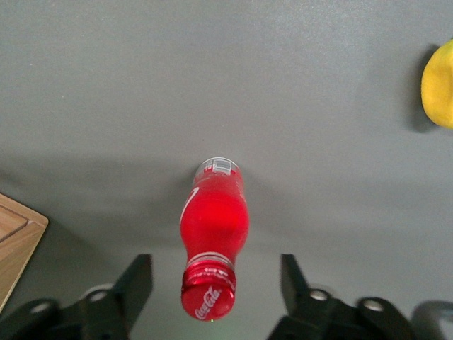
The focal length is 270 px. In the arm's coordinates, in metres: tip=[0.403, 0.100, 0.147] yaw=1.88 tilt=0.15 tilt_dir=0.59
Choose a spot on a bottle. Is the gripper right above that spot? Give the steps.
Bottle: at (214, 216)
Where the gripper would land: (212, 264)
Error right in the image ≈ 0.002 m
Error up in the image ≈ 0.019 m
Image right, in the arm's axes = (cos(yaw), sin(yaw)) = (cos(1.88), sin(1.88)) = (-0.304, 0.953)
Image up, in the arm's axes = (-sin(yaw), cos(yaw)) = (-0.953, -0.304)
Move = error right · image right + error up · image up = 0.002 · (-0.304, 0.953) + 0.019 · (-0.953, -0.304) = (-0.019, -0.004) m
New position = tip + move = (0.403, 0.100) + (-0.019, -0.004) = (0.384, 0.096) m
Length of the move = √((-0.019)² + (-0.004)²) = 0.019 m
Lined up (within 0.02 m)? 0.019 < 0.02, so yes
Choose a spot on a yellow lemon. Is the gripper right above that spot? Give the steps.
Yellow lemon: at (437, 74)
Where the gripper would land: (212, 264)
Error right in the image ≈ 0.220 m
Error up in the image ≈ 0.108 m
Image right, in the arm's axes = (cos(yaw), sin(yaw)) = (cos(1.88), sin(1.88)) = (-0.304, 0.953)
Image up, in the arm's axes = (-sin(yaw), cos(yaw)) = (-0.953, -0.304)
Move = error right · image right + error up · image up = 0.220 · (-0.304, 0.953) + 0.108 · (-0.953, -0.304) = (-0.170, 0.177) m
New position = tip + move = (0.403, 0.100) + (-0.170, 0.177) = (0.233, 0.277) m
Length of the move = √((-0.170)² + 0.177²) = 0.245 m
Lined up (within 0.02 m)? 0.245 ≥ 0.02, so no
